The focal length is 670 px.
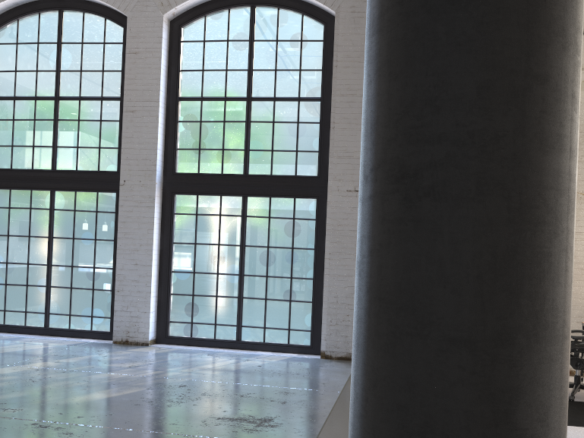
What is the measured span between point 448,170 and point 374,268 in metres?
0.29

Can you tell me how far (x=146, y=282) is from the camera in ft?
31.5

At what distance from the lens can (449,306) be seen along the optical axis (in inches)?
57.0

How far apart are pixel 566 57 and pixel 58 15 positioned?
10.2m

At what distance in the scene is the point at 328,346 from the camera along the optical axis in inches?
358

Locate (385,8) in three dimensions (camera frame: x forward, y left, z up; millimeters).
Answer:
(1603, -220, 495)

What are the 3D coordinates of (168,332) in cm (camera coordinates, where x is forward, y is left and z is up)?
(982, 180, -166)

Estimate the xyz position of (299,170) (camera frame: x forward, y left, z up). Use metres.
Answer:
(9.60, -0.11, 0.69)

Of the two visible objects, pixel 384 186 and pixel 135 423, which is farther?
pixel 135 423

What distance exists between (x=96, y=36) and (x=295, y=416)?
273 inches

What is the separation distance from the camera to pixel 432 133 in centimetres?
148

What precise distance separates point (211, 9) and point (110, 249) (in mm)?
3826

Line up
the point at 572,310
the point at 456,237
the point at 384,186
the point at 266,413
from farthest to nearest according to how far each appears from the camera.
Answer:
the point at 572,310 > the point at 266,413 > the point at 384,186 > the point at 456,237

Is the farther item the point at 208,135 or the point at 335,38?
the point at 208,135

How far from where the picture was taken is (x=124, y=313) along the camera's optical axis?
9.64 metres

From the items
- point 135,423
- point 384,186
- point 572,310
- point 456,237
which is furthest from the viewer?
point 572,310

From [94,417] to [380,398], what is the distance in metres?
4.62

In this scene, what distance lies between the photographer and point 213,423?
18.3ft

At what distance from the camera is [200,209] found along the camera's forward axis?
32.3 ft

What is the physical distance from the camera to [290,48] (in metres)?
9.71

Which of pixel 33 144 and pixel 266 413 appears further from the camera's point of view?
pixel 33 144

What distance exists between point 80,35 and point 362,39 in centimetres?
432

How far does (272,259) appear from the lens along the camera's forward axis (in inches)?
378
